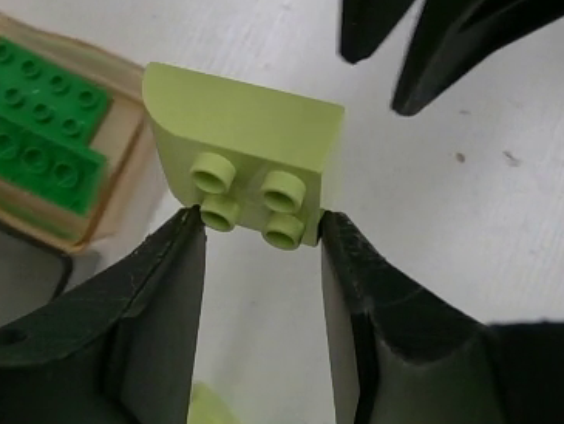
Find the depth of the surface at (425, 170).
About 31.5 centimeters.
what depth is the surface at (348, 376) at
About 9.8 centimeters.
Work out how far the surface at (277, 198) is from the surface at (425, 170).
About 20.1 centimeters.
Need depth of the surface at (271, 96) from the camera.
About 13.2 centimeters.
